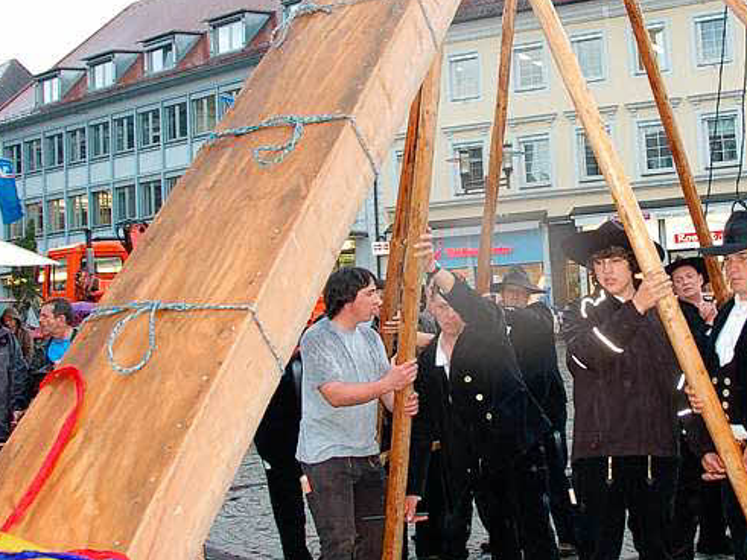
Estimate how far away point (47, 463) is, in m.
2.79
